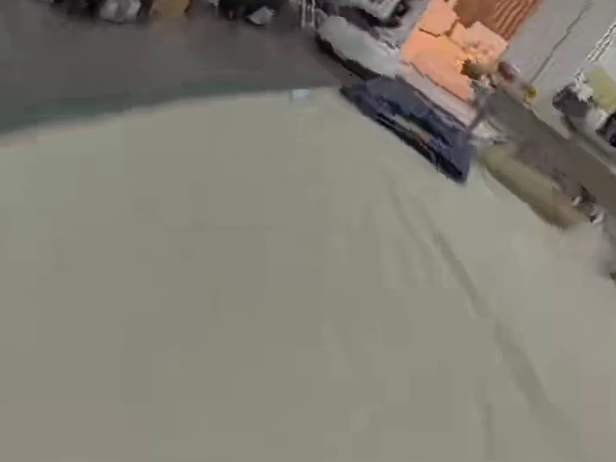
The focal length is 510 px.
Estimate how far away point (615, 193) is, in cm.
146.0
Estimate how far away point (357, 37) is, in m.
3.396
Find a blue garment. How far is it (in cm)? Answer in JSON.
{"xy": [395, 105], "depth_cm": 92.9}
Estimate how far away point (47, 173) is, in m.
0.345
